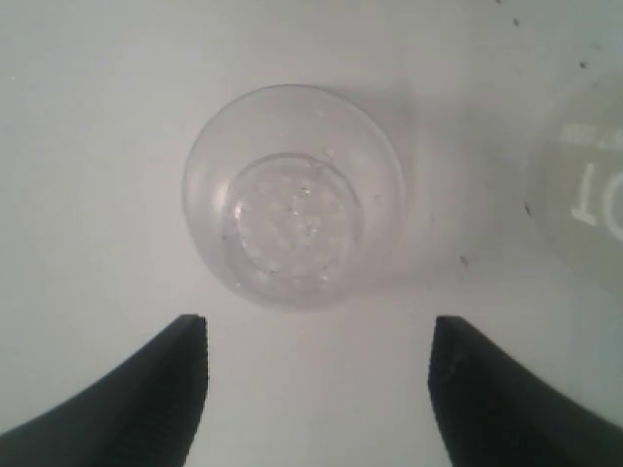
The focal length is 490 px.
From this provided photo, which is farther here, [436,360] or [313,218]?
[313,218]

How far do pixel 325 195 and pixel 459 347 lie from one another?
12.0 centimetres

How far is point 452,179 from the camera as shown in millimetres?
210

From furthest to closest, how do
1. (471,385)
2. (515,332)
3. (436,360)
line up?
(515,332), (436,360), (471,385)

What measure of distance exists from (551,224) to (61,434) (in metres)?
0.204

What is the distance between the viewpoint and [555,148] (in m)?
0.207

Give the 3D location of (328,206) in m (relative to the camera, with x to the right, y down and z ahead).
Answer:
(0.007, -0.012, 0.213)

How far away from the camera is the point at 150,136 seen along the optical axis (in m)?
0.206

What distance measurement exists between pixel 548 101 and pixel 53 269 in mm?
225

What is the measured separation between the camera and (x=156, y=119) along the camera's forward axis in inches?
8.04

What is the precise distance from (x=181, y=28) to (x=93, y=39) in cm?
3.6

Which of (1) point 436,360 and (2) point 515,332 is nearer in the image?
(1) point 436,360

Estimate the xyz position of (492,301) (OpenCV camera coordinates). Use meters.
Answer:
(0.082, 0.030, 0.222)

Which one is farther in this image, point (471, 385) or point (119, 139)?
point (119, 139)

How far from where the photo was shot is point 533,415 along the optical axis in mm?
76

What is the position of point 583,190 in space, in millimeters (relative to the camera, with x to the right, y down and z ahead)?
(117, -19, 211)

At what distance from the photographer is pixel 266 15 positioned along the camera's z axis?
0.641 ft

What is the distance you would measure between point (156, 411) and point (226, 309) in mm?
138

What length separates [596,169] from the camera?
20.9 cm

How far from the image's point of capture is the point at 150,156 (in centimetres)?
20.8

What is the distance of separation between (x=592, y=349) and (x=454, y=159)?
111 mm

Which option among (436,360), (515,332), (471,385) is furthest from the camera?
(515,332)

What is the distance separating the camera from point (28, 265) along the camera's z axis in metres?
0.219
